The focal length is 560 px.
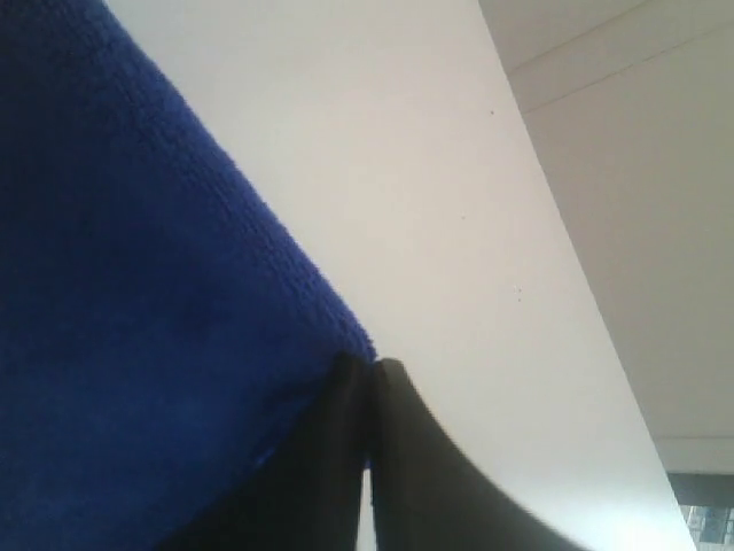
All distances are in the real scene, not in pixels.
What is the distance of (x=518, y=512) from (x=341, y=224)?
183mm

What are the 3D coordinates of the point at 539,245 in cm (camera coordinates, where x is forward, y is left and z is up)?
(36.2, -11.1, 0.4)

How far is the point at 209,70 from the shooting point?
21.3 cm

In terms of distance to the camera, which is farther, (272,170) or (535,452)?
(535,452)

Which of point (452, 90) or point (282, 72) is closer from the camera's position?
point (282, 72)

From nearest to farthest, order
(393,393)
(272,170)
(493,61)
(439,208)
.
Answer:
(393,393), (272,170), (439,208), (493,61)

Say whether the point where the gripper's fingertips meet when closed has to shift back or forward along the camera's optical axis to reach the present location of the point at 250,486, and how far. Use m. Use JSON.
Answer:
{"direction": "back", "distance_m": 0.049}

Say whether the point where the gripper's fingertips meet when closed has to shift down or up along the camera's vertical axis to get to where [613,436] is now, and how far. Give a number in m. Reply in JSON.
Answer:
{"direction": "down", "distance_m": 0.088}

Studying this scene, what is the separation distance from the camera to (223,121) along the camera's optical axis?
21.2cm

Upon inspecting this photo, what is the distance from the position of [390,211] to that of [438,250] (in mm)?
37

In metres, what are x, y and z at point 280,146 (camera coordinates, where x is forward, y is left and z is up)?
(0.229, 0.035, 0.042)

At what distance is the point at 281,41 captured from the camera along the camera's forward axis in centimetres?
24.3

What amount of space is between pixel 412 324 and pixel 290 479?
0.622 feet

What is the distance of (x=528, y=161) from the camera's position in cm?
37.8

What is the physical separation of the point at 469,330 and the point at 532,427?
0.069 meters

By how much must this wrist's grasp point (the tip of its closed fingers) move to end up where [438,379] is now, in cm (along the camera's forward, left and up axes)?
(14.3, -3.4, -2.8)

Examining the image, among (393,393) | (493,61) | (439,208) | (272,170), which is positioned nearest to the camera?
(393,393)

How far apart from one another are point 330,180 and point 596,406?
0.785 ft

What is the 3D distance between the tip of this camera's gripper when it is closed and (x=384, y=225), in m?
0.149

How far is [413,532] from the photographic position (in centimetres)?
6.2

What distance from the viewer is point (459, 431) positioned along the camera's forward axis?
26.5 cm

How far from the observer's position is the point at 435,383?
10.29 inches

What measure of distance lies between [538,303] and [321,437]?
0.927ft

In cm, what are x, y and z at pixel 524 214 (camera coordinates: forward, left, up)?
(35.7, -10.0, 2.4)

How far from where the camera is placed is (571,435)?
33.4 centimetres

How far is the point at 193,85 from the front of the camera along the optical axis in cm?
20.6

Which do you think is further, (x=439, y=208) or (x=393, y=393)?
(x=439, y=208)
